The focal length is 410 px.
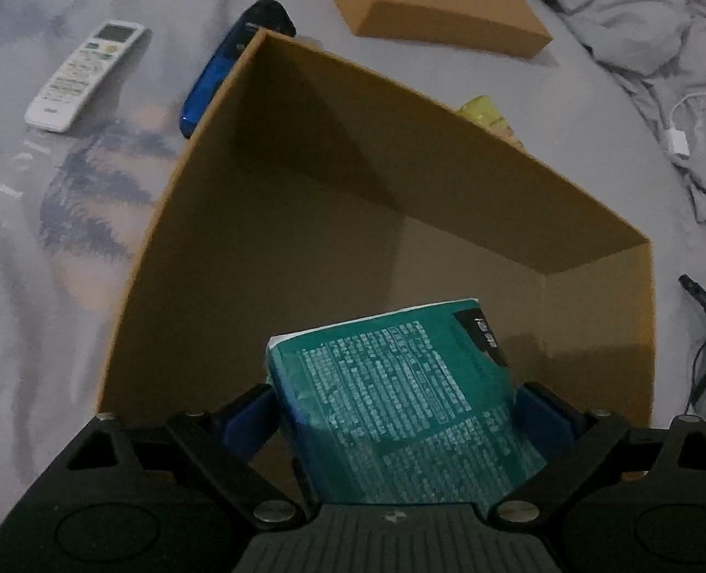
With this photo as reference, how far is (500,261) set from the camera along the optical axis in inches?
12.53

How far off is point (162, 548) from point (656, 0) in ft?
3.18

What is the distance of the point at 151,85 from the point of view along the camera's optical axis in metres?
0.25

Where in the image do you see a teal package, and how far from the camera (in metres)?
(403, 403), 0.127 metres

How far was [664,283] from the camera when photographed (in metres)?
0.44

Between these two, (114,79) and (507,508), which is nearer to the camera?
(507,508)

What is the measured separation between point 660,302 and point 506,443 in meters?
0.46

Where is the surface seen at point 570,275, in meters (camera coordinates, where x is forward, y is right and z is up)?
(0.317, 0.185, 0.011)

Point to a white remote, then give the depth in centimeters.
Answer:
(85, 77), 21.8 centimeters

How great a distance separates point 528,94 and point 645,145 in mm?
327

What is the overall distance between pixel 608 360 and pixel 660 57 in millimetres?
707

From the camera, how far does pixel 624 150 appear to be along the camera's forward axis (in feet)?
1.66

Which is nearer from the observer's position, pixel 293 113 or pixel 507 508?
pixel 507 508

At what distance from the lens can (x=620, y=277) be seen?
27.3 centimetres

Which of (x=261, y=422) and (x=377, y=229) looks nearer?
(x=261, y=422)

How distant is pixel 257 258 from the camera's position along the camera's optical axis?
24.5 centimetres

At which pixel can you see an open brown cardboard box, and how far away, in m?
(211, 227), 0.237 m

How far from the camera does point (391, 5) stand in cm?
31.6

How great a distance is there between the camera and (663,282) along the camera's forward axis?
0.44m

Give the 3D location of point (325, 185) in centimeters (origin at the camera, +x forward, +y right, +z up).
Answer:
(26.9, -1.9, 6.7)
